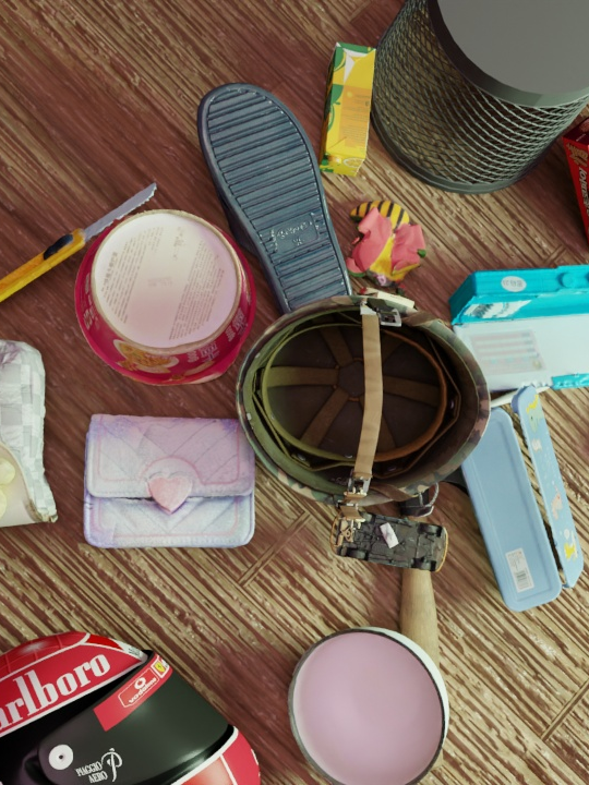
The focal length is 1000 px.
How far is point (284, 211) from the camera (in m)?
0.953
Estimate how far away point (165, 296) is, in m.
0.920
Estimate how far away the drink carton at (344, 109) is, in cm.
102.3
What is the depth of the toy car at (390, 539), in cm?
95.9
